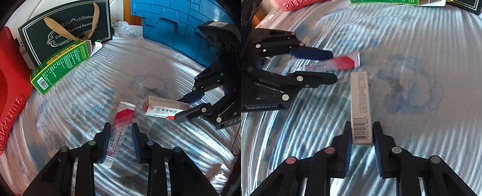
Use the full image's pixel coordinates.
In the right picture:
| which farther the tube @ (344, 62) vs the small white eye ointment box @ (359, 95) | the tube |
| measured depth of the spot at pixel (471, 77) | 11 cm |
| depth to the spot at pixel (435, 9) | 17 cm |
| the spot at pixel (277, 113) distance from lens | 16 cm |
